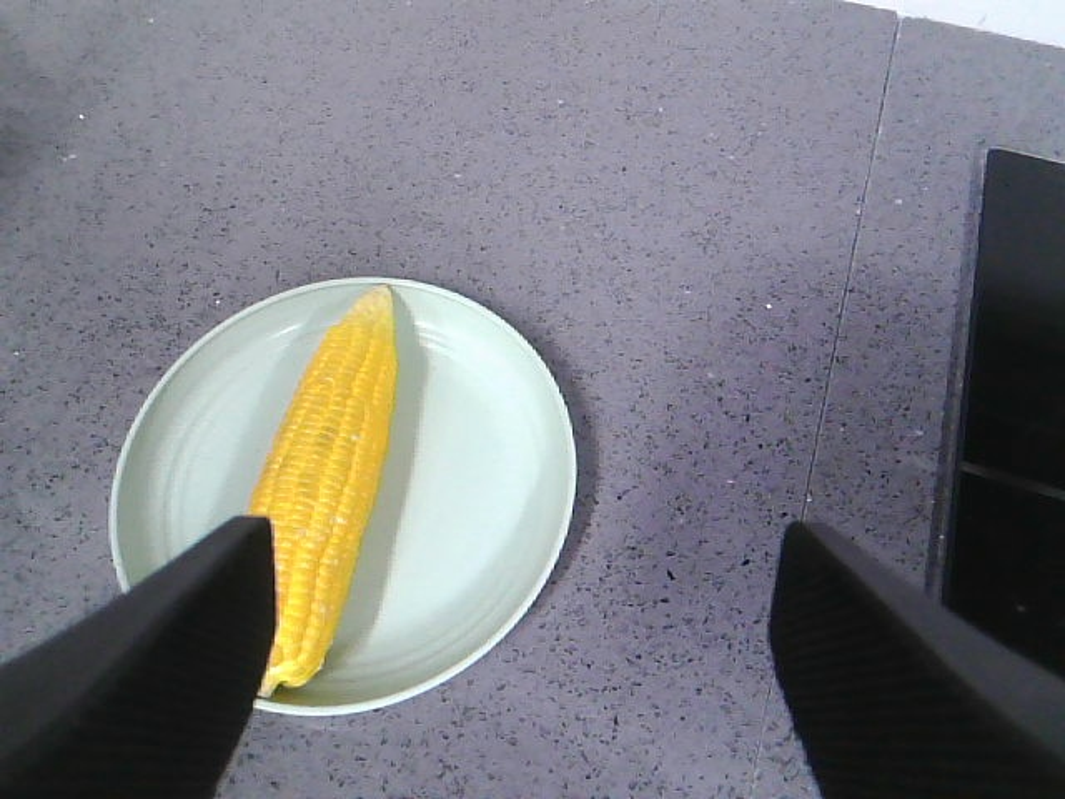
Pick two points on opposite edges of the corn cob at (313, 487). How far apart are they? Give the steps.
True size ≈ 4.5 cm
Edge pixels: (262, 473), (372, 505)
Apparent size = √((372 − 262)² + (505 − 473)²) = 115 px
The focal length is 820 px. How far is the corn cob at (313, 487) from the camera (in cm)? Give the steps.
Depth = focal length × true size ÷ apparent size = 820 × 4.5 ÷ 115 = 32.1 cm
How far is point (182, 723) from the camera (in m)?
0.081
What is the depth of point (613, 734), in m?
0.326
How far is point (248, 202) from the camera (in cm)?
46.1
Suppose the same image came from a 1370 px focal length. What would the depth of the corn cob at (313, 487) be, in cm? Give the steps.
Depth = focal length × true size ÷ apparent size = 1370 × 4.5 ÷ 115 = 53.6 cm
